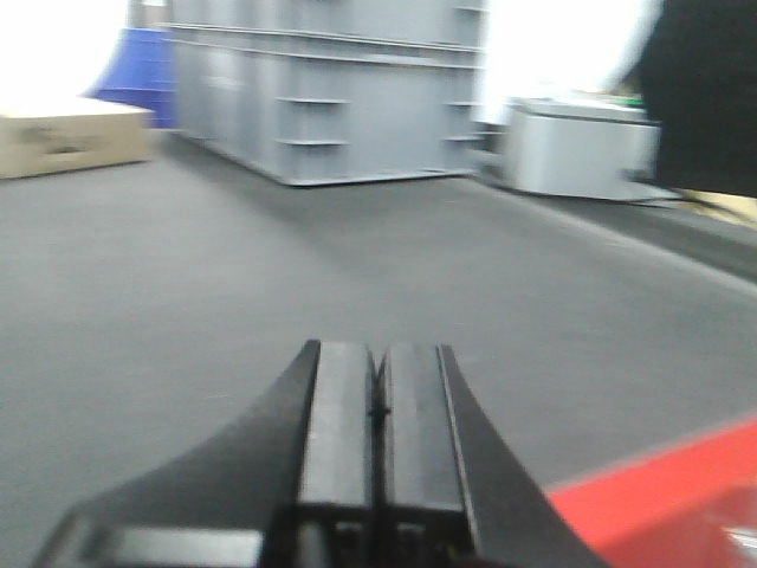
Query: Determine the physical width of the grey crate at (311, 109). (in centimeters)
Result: 22.8 cm
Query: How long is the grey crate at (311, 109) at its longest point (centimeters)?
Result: 63.1 cm
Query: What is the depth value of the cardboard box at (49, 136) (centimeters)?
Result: 92.2 cm
